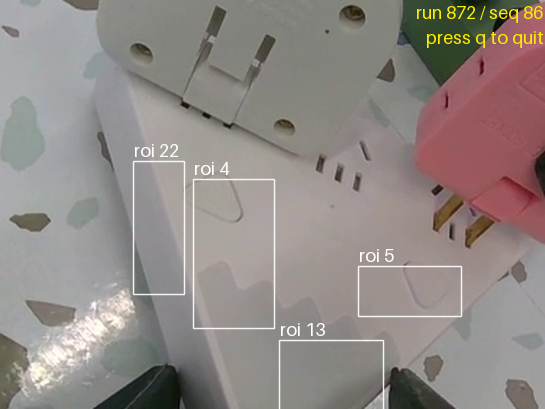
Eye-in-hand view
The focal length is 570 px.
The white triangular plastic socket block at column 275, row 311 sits 2.1 centimeters from the gripper's fingertips.
